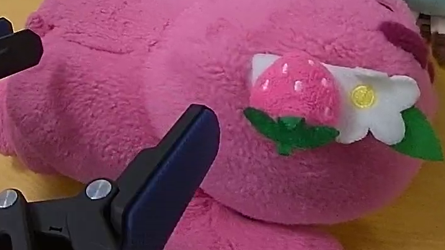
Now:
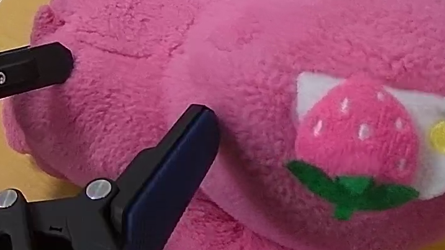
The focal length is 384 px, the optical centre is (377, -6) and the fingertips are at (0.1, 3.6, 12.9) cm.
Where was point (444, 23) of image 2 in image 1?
[370, 17]
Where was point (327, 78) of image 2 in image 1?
[274, 56]
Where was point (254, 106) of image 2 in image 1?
[220, 82]
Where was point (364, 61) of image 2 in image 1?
[303, 44]
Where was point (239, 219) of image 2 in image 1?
[208, 192]
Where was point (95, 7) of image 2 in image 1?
[82, 13]
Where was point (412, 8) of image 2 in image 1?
[343, 6]
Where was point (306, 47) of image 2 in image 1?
[259, 35]
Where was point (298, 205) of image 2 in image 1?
[255, 164]
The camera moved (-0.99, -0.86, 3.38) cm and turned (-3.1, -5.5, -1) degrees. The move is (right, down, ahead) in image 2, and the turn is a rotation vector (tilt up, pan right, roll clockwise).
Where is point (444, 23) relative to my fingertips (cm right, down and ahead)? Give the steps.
Match in image 1: (370, 17)
Lens distortion: small
Corrected for the turn = (370, 17) rotated by (3.1, 5.5, 1) degrees = (407, -4)
Disparity in x = 407 − 444 = -37 px
Pixels from centre = 407 − 377 = 30 px
Depth = (focal length × move right − pixels from centre × move ahead) ÷ disparity = (384 × (-0.99) − 30 × 3.38) ÷ (-37) = (-380.16 − 101.4) ÷ (-37) = -481.56 ÷ (-37) = 13.0 cm
Right of the camera = (x − centre x) × depth ÷ focal length = (444 − 377) × 13.0 ÷ 384 = 2.3 cm
Down from the camera = (y − centre y) × depth ÷ focal length = (23 − (-6)) × 13.0 ÷ 384 = 1.0 cm
Offset = (right, down, depth) − fingertips = (2.3, 1.0, 13.0) − (0.1, 3.6, 12.9) = (2.2, -2.6, 0.1) cm
Between the fingers? no
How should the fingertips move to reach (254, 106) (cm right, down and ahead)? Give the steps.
Match in image 1: (220, 82)
Lens distortion: noticeable, but triangulation still works here
Corrected for the turn = (220, 82) rotated by (3.1, 5.5, 1) degrees = (262, 56)
Disparity in y = 56 − 106 = -50 px
Pixels from centre = 56 − (-6) = 62 px
Depth = (focal length × move down − pixels from centre × move ahead) ÷ disparity = (384 × (-0.86) − 62 × 3.38) ÷ (-50) = (-330.24 − 209.56) ÷ (-50) = -539.8 ÷ (-50) = 10.8 cm
Right of the camera ≈ -3.7 cm
Down from the camera ≈ 3.4 cm
Offset = (right, down, depth) − fingertips = (-3.7, 3.4, 10.8) − (0.1, 3.6, 12.9) = (-3.8, -0.2, -2.1) cm
Between the fingers? maybe
